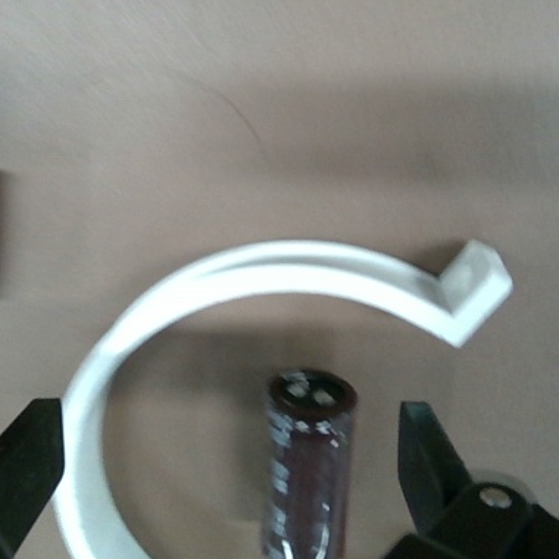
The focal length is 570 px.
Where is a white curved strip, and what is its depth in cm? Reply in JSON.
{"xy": [234, 277], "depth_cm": 16.7}
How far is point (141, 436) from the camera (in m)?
0.209
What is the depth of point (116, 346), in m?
0.175
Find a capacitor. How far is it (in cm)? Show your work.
Position in the image: (306, 461)
Edges: (269, 465), (350, 468)
Apparent size = sqrt((350 - 269)**2 + (468 - 465)**2) = 81 px
True size ~ 2.6 cm
Distance = focal length * true size / apparent size = 570 * 2.6 / 81 = 18.3 cm
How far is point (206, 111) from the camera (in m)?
0.180
